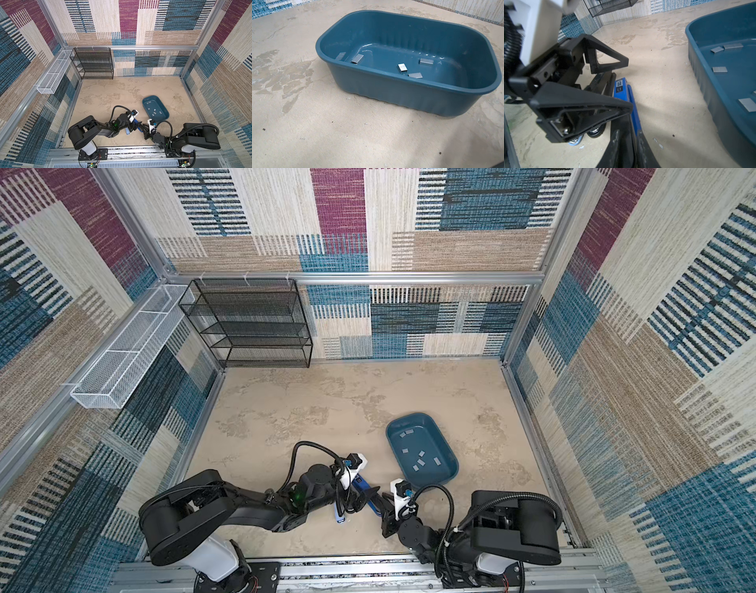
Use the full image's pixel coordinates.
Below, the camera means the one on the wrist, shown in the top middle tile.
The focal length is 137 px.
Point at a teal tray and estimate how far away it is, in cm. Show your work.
Position in the image: (406, 98)
Edge pixels: (319, 37), (500, 82)
Apparent size = sqrt((500 - 319)^2 + (82 - 37)^2) = 187 px
Real size: about 23.7 cm
Distance = focal length * real size / apparent size = 137 * 23.7 / 187 = 17.4 cm
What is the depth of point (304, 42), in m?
0.307
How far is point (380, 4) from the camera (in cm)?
47.7
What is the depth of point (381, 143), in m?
0.173
